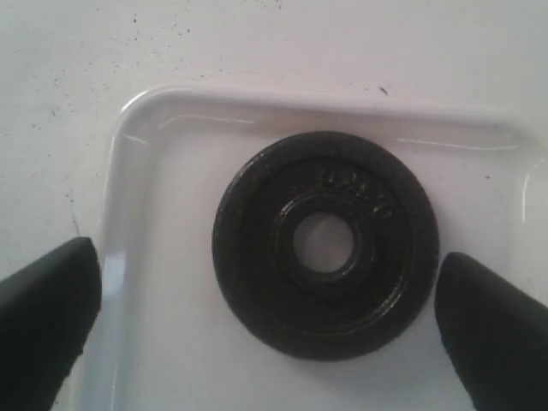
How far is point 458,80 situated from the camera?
0.583 ft

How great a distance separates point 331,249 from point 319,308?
24mm

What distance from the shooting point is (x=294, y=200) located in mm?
164

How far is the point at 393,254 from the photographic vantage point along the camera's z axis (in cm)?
16.1

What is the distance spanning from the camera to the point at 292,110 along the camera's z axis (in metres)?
0.179

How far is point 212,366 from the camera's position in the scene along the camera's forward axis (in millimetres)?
171

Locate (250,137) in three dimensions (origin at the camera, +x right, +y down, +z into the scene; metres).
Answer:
(-0.010, -0.021, 0.180)

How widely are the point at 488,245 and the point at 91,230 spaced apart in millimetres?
163

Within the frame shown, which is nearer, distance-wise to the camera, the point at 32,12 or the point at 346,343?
the point at 346,343

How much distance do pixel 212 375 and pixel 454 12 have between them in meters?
0.182

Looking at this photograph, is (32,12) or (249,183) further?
(32,12)

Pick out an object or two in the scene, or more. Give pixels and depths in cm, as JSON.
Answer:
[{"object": "tray", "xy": [167, 364], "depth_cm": 17.2}, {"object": "black plate", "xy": [249, 258], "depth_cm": 16.3}]

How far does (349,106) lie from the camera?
178 millimetres

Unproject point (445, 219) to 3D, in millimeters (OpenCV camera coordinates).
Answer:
(70, 13, 173)

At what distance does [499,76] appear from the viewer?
178mm

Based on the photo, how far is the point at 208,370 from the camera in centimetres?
17.1

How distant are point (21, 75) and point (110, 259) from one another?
0.303 ft
